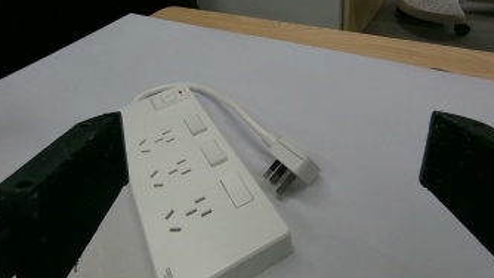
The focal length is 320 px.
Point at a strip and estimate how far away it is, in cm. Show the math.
Position in the image: (198, 184)
Edge pixels: (137, 204), (247, 172)
Size in pixels = √((247 - 137)² + (204 - 172)²) = 115 px
Real size ≈ 8.5 cm
Distance = focal length · real size / size in pixels = 320 · 8.5 / 115 = 23.7 cm
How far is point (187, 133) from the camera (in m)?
0.290
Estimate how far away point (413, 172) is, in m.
0.251
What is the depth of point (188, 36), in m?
0.522
